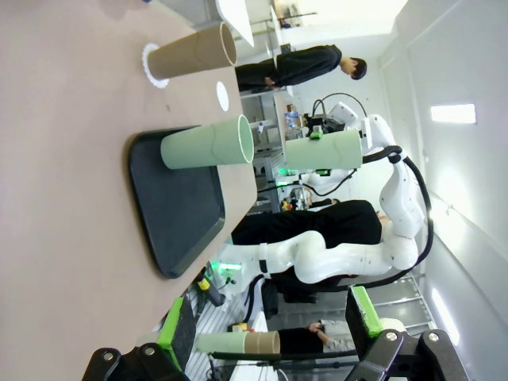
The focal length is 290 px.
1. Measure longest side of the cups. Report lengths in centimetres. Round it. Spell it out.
seventeen centimetres
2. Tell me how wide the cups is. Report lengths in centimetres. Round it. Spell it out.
seven centimetres
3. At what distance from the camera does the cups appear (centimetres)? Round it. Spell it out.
forty-eight centimetres
